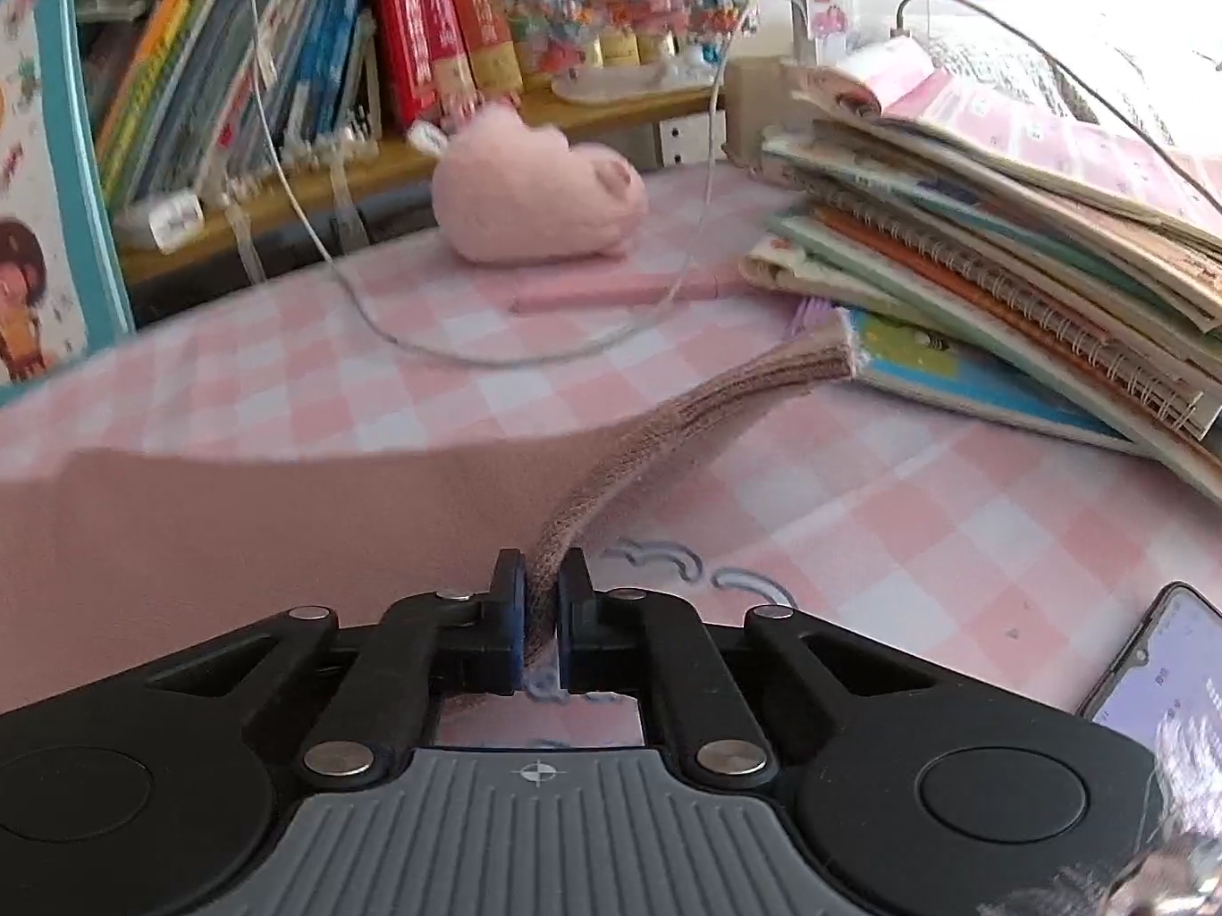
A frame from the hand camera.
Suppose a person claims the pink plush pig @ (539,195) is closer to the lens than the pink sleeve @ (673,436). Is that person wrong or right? Wrong
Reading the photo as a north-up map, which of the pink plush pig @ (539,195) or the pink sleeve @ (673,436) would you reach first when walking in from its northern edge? The pink plush pig
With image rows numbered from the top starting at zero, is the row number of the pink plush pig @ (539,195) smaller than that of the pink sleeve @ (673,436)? Yes
